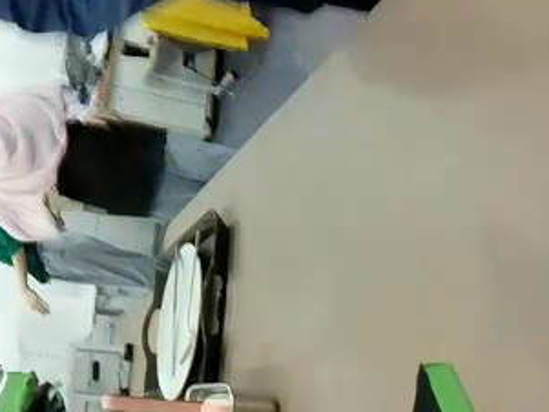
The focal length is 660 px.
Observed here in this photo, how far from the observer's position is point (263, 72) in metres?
3.526

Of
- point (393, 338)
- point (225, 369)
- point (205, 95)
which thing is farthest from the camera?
point (205, 95)

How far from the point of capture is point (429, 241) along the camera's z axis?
48.4 cm

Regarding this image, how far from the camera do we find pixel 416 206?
50.5cm

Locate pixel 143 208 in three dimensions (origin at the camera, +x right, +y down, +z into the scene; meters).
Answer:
(-0.509, 0.010, 2.540)

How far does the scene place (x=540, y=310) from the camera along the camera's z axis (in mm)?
360

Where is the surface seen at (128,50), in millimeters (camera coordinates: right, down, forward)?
(-930, -1003, 4103)

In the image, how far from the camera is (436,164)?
492 mm

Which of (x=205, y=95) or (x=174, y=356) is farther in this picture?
(x=205, y=95)

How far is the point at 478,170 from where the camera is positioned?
0.440 metres

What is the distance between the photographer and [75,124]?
7.262 ft

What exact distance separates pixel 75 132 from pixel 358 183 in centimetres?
180.2

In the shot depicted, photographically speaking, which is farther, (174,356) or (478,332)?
(174,356)

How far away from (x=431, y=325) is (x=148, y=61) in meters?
3.870

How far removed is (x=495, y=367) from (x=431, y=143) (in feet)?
0.620

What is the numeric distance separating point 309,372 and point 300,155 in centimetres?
25.1

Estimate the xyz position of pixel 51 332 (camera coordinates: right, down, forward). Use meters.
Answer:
(-1.485, 0.851, 4.214)

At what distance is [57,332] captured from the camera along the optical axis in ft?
13.845

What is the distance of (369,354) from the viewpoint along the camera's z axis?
52.9cm

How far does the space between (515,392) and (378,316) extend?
0.175 meters

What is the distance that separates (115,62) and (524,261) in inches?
149.62

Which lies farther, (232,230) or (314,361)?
(232,230)

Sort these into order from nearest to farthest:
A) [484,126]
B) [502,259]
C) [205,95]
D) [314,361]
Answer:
[502,259] < [484,126] < [314,361] < [205,95]
